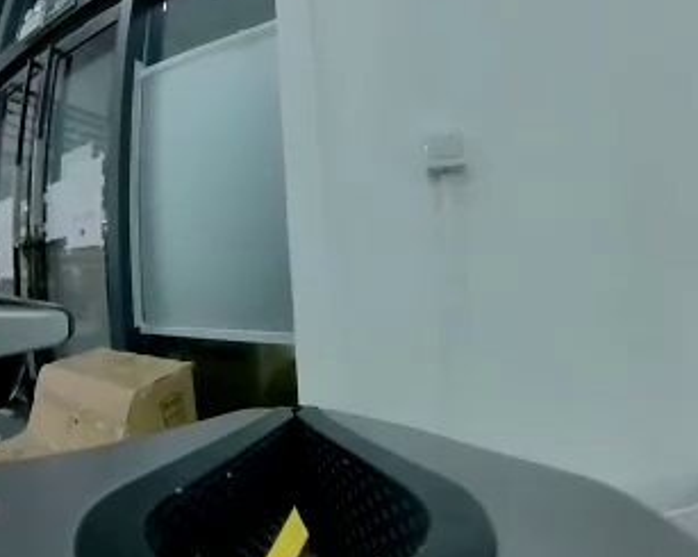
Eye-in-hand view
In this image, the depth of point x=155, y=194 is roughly 125.7 centimeters.
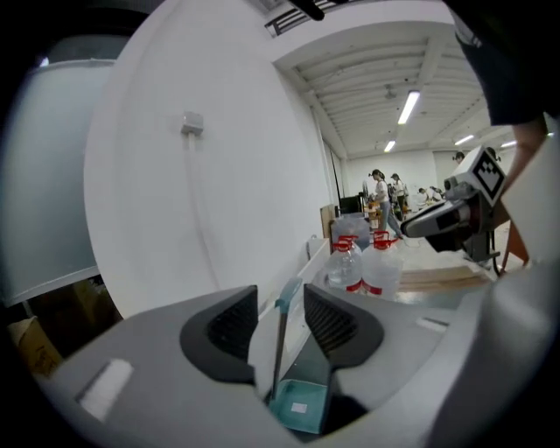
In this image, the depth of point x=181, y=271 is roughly 35.4 centimeters.
